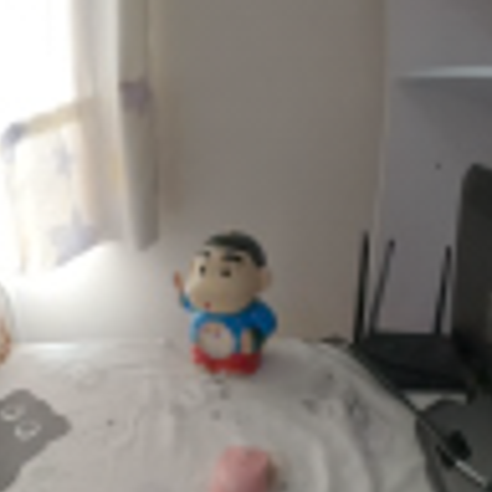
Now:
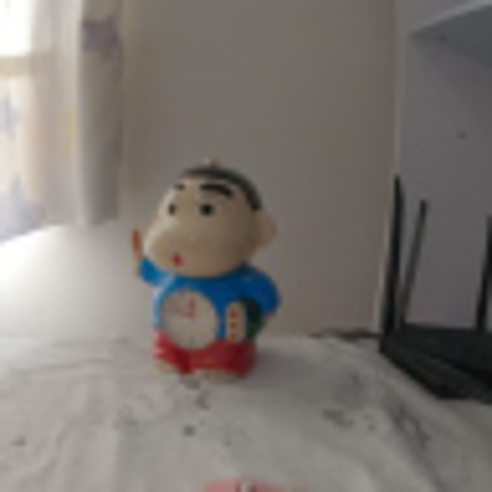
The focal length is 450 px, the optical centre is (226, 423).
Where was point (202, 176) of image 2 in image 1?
[223, 246]
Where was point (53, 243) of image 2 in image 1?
[108, 256]
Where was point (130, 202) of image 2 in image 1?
[168, 224]
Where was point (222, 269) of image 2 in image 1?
[238, 308]
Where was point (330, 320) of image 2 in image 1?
[326, 314]
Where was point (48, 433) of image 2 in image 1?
[128, 416]
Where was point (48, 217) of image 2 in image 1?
[103, 236]
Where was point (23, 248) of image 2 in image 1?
[84, 263]
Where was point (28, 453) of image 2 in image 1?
[118, 430]
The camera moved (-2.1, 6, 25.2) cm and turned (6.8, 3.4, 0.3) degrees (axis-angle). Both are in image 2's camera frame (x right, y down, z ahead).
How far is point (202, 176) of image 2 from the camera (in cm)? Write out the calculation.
Match in image 1: (223, 246)
Lens distortion: too large to triangulate
Depth ≈ 38.7 cm
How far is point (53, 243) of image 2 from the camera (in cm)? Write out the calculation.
Match in image 1: (108, 256)
Lens distortion: too large to triangulate
Depth ≈ 72.1 cm
